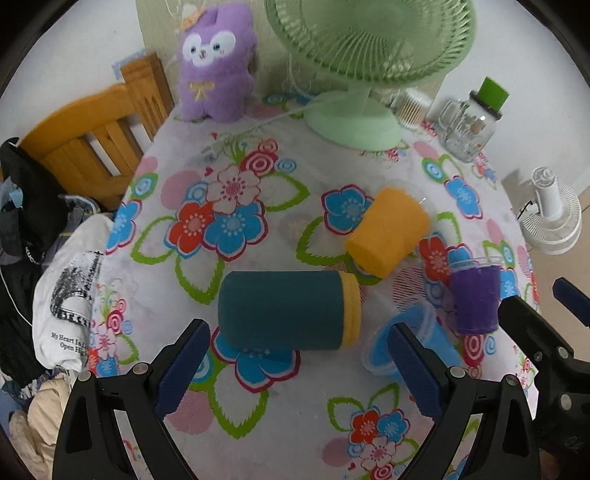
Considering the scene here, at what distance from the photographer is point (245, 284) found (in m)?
0.172

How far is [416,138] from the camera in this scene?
1.131 feet

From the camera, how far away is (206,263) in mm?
229

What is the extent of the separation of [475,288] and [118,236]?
16.92 inches

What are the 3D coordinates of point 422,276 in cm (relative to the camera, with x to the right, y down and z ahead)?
(14.8, 2.3, 23.8)

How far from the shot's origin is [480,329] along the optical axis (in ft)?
0.558

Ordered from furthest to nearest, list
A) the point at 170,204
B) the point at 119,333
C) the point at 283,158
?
1. the point at 283,158
2. the point at 170,204
3. the point at 119,333

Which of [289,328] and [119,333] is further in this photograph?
[119,333]

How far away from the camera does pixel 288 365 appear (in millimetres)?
195

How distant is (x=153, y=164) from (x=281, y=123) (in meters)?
0.216

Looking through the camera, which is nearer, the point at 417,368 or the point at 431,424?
the point at 417,368

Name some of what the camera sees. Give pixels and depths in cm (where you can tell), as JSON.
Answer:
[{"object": "orange cup", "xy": [387, 236], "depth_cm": 19.2}, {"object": "wooden chair", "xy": [80, 120]}, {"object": "blue cup", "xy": [438, 345], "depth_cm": 14.7}]

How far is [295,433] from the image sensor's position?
0.168 m

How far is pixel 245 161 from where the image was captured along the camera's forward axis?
28.7cm

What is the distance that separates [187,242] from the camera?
0.775ft

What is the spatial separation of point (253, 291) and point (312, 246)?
0.097 meters

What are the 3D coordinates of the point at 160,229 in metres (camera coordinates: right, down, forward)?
(-0.168, -0.034, 0.241)

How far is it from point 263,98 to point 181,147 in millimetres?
192
